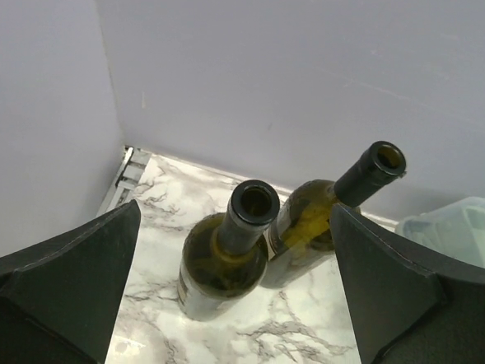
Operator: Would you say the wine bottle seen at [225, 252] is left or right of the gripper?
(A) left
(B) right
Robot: (A)
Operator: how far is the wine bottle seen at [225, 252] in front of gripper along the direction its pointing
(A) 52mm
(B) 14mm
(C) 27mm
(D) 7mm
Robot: (C)
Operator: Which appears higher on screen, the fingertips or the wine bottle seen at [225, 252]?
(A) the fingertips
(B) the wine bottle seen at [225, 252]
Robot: (A)
